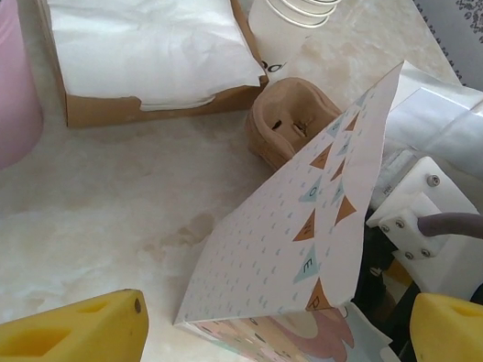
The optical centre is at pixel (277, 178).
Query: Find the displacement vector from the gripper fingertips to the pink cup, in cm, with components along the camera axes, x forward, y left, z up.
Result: (17.8, 20.1, 8.7)
